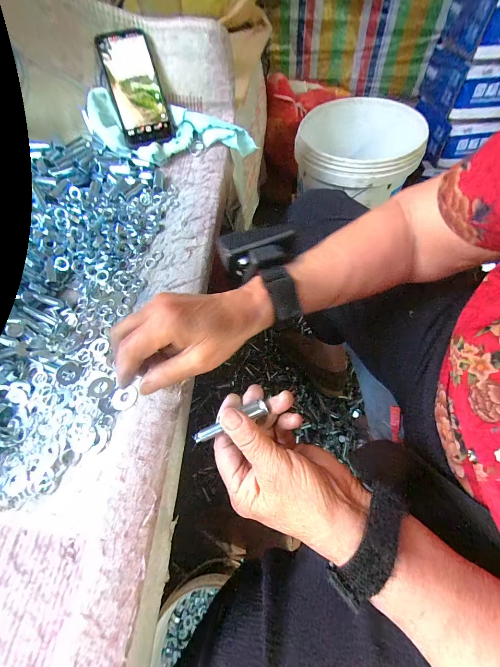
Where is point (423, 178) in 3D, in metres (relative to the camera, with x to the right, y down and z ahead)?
(0.587, -0.525, 0.905)

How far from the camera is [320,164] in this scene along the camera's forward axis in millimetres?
615

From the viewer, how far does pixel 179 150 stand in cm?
40.7

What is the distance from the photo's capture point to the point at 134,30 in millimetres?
399

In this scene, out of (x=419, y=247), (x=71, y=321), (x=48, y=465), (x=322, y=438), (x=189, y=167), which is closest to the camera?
(x=48, y=465)

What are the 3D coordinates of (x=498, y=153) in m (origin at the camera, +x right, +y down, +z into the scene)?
(0.173, -0.125, 0.186)

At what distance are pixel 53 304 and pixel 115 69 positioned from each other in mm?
378

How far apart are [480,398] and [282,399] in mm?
175

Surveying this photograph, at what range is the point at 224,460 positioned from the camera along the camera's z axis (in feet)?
0.664

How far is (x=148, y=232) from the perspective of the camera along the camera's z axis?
34.2 centimetres

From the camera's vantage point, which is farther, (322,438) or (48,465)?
(322,438)

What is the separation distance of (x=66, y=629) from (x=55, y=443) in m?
0.122

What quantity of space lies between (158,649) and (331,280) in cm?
65.2

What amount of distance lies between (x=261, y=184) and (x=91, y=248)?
78.1 cm

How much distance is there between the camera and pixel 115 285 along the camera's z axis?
307mm

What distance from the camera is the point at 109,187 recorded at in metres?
0.365

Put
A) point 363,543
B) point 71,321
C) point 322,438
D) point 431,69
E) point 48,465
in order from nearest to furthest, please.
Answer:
1. point 363,543
2. point 48,465
3. point 71,321
4. point 322,438
5. point 431,69

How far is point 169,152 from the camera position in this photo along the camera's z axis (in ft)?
1.332

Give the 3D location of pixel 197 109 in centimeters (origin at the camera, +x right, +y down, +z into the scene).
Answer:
(-8.5, -36.8, 43.9)

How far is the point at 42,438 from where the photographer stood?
0.756 feet

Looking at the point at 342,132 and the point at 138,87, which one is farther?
the point at 342,132

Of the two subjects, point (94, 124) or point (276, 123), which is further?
point (276, 123)

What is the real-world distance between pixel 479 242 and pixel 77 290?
397mm
